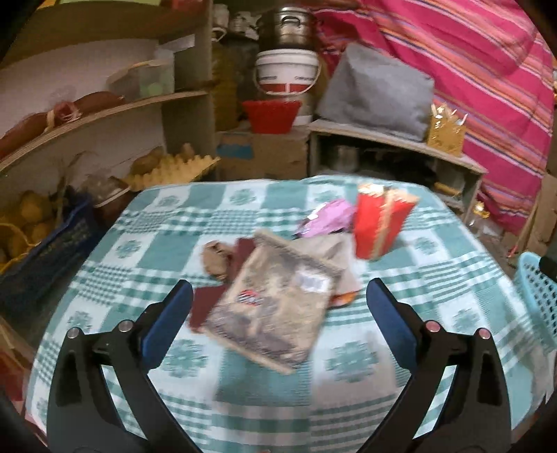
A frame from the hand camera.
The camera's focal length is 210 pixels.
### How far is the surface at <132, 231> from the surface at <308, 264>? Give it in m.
0.309 m

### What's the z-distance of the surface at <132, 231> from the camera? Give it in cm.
31.9 cm

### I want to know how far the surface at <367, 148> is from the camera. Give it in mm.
855 mm

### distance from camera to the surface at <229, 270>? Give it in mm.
232 mm

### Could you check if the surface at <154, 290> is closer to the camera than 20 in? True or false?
true

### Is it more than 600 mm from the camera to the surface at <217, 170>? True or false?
true

